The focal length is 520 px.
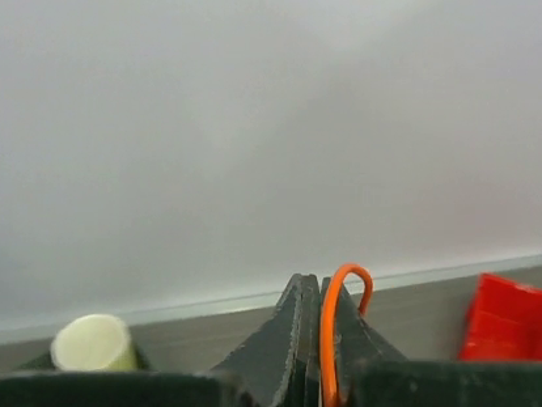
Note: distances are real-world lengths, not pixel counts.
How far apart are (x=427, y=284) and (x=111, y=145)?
53.6 cm

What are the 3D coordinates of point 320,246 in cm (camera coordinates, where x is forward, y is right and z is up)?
(79.2, 7.7, -6.7)

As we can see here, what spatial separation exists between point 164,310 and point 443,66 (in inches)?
21.12

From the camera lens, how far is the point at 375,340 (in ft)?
0.302

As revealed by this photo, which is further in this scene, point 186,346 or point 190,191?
point 186,346

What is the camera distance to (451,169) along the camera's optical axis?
28.85 inches

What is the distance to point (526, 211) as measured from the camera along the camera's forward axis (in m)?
0.823

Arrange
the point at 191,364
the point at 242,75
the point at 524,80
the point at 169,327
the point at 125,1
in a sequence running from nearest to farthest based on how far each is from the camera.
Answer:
the point at 125,1
the point at 242,75
the point at 524,80
the point at 191,364
the point at 169,327

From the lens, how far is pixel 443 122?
67.7cm

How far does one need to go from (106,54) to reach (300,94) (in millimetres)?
214

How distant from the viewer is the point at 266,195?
70.9 centimetres

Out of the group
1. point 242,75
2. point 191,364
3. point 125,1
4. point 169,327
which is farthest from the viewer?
point 169,327

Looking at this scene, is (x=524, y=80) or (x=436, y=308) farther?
(x=436, y=308)

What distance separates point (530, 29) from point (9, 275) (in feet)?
2.453

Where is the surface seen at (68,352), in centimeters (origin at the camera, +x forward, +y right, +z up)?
(61.8, -23.4, -17.4)

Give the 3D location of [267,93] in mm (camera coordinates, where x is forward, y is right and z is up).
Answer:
(611, -3, 128)

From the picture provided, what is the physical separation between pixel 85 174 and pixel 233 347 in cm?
31.5

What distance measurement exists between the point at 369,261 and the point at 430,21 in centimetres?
39.4

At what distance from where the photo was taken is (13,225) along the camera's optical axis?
2.215 ft

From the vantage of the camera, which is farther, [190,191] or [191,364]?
[191,364]

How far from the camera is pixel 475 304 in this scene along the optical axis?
2.328 feet

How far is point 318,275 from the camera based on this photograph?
0.835 meters

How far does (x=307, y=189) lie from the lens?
0.713m
